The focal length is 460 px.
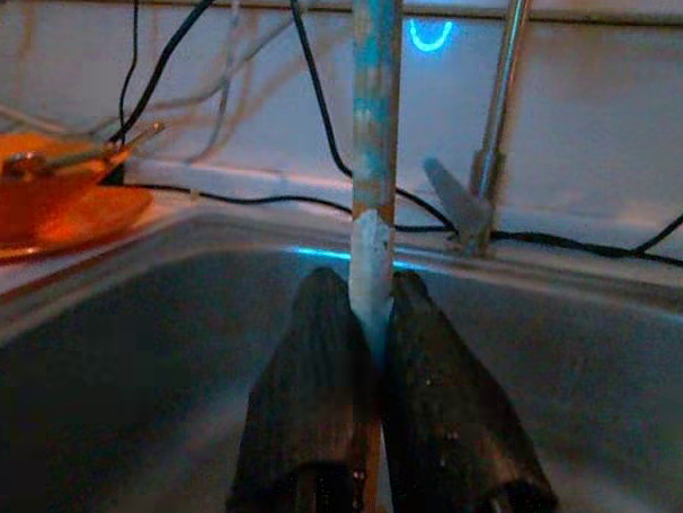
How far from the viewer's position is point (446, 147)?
0.435 metres

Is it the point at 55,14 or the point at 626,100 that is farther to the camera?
the point at 55,14

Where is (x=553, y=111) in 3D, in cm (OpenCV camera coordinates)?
(19.2, -13.2, 40.4)

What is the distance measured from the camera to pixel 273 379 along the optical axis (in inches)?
2.55

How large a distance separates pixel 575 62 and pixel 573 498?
36.9cm

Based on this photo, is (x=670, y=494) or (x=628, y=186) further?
(x=628, y=186)

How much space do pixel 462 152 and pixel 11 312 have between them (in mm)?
379

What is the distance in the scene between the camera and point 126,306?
0.314m

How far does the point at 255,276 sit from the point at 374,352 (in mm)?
328

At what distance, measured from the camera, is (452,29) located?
402 millimetres

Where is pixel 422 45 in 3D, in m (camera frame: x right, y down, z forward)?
(0.075, -0.197, 0.414)

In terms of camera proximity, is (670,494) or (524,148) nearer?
(670,494)

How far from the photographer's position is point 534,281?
0.364 m

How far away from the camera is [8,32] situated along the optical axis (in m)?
0.527

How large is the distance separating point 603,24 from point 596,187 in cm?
13.8

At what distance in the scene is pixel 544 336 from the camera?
0.364 metres

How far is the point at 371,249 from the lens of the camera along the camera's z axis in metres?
0.080

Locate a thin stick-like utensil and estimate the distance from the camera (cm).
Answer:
(373, 159), 8.1 cm
